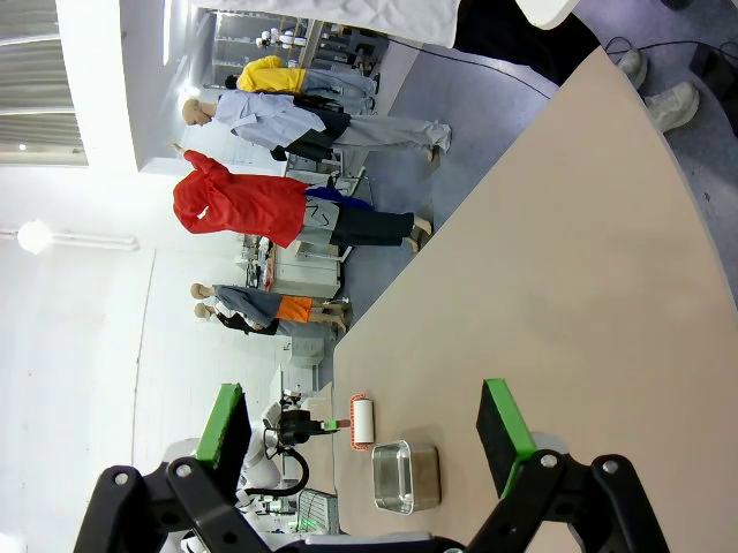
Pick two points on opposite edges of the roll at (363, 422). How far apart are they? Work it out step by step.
Physical size ≈ 10.6 cm
Edges: (362, 399), (364, 444)
Apparent size = √((364 - 362)² + (444 - 399)²) = 45 px
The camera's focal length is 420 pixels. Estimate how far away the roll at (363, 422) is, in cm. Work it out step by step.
Depth = focal length · physical size / apparent size = 420 · 10.6 / 45 = 98.9 cm
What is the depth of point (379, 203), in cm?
366.0
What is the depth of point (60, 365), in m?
3.931
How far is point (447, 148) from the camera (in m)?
2.475
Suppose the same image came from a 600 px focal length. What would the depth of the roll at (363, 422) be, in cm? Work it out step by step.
Depth = focal length · physical size / apparent size = 600 · 10.6 / 45 = 141.3 cm
